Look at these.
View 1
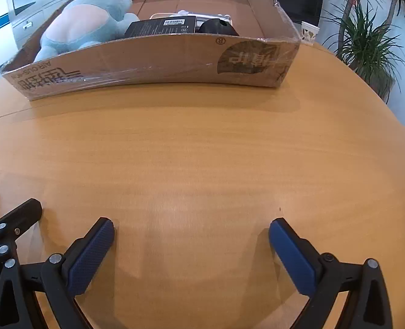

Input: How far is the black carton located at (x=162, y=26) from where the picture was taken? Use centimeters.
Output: Around 19.3 cm.
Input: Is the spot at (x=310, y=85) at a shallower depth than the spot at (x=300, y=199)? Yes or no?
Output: no
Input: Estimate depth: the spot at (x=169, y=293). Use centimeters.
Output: Depth: 9.0 cm.
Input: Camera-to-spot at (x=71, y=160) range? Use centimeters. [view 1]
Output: That's 14.1 cm.
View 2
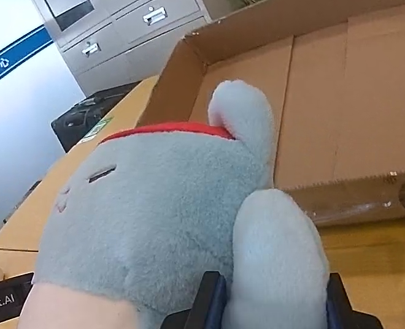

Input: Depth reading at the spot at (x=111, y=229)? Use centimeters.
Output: Estimated at 11.7 cm.
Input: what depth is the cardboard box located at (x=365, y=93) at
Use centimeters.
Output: I'd estimate 36.0 cm.
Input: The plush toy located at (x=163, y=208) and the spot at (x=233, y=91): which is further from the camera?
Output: I think the spot at (x=233, y=91).
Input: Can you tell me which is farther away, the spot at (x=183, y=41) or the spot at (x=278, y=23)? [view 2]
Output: the spot at (x=183, y=41)
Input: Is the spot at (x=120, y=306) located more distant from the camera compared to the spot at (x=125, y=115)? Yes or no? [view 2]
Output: no
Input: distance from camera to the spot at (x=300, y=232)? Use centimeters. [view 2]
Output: 11.1 cm or so.
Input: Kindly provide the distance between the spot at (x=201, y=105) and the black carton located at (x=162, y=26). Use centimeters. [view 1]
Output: I get 12.8 cm.
